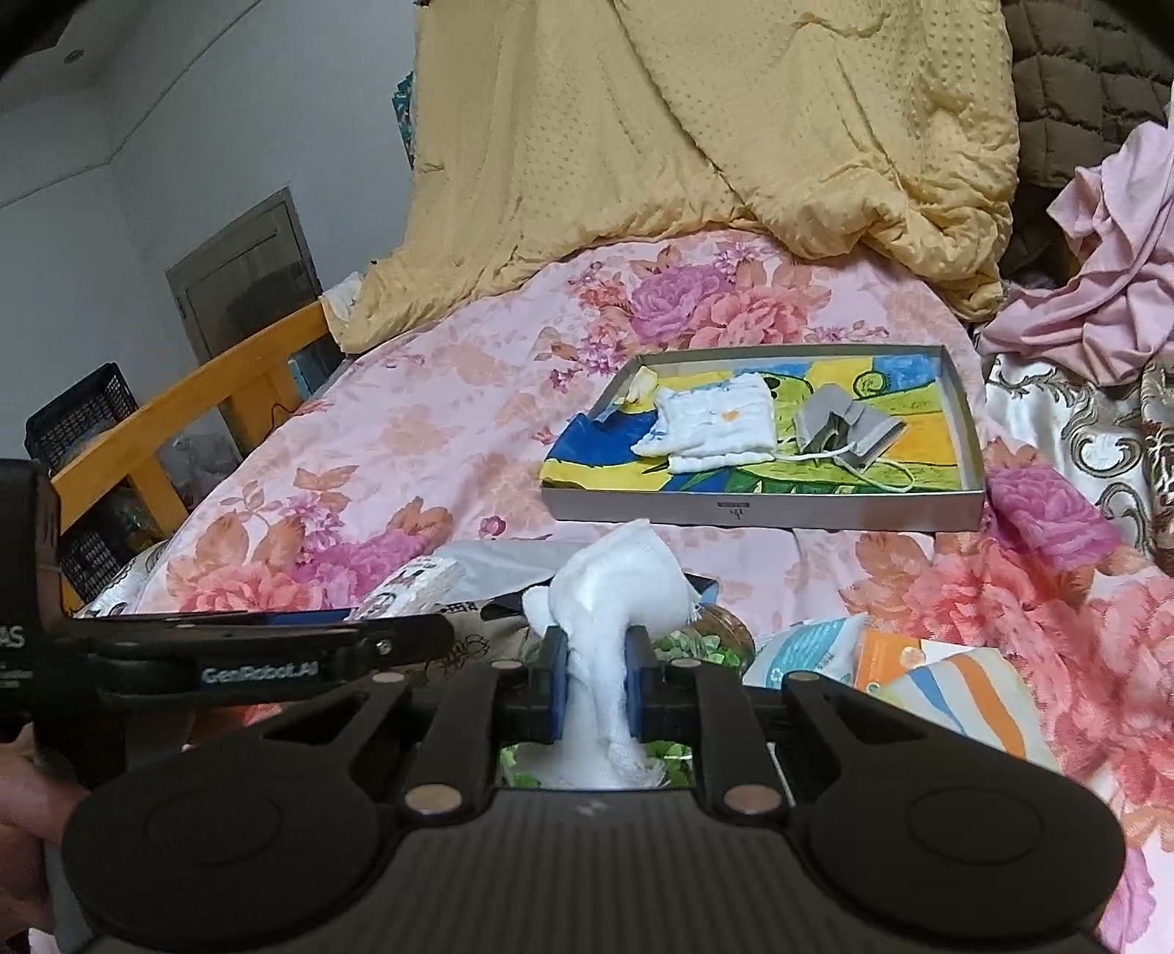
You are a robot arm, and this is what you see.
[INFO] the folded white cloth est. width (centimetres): 12.6
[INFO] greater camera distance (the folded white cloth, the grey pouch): folded white cloth
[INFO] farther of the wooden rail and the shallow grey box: wooden rail
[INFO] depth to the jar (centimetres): 28.4
